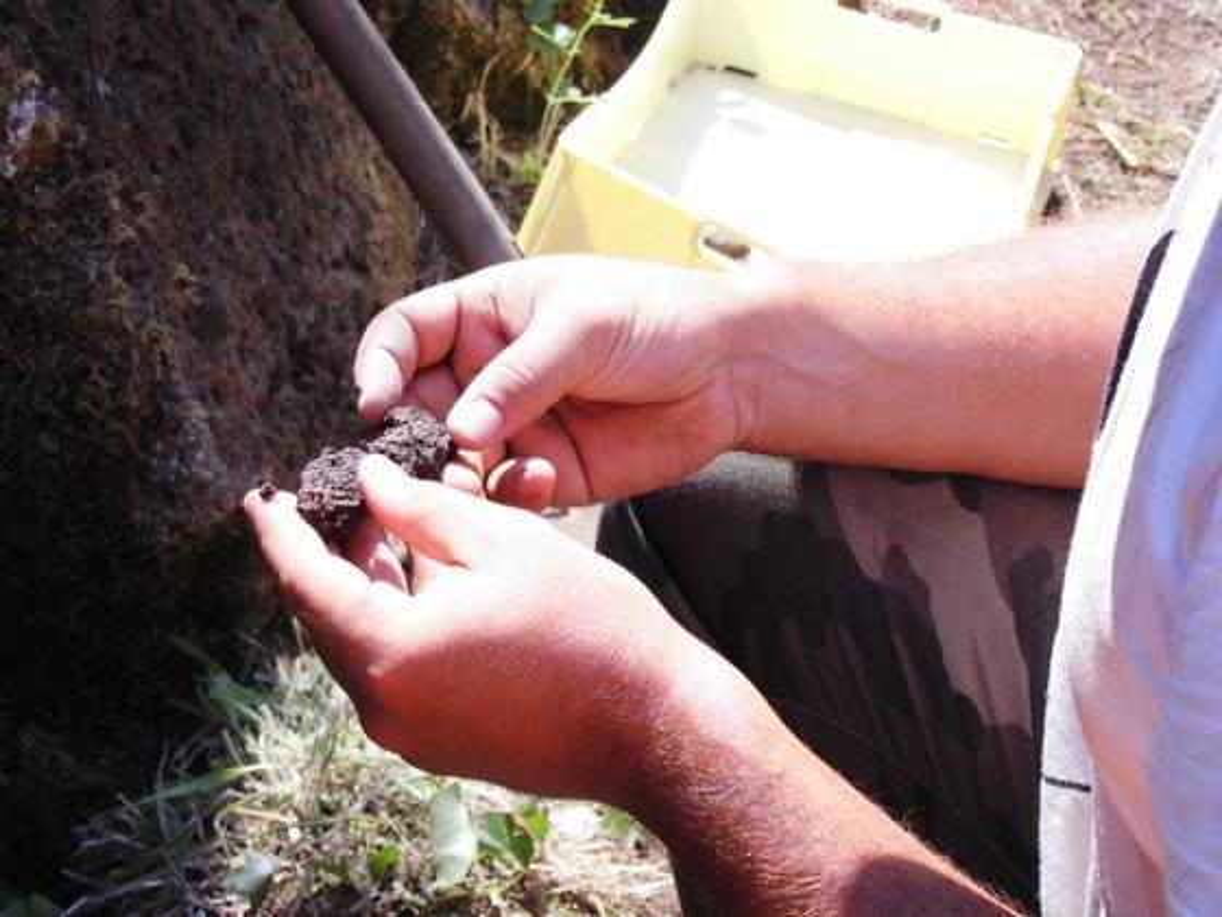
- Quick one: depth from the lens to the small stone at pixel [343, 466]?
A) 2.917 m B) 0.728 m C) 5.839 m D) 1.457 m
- B
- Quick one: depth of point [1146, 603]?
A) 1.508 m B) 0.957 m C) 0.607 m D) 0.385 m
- C
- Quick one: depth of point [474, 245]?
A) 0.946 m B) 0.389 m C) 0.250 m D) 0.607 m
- A
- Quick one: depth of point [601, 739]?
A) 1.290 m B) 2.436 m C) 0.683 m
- C
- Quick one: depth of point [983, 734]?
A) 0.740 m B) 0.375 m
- A
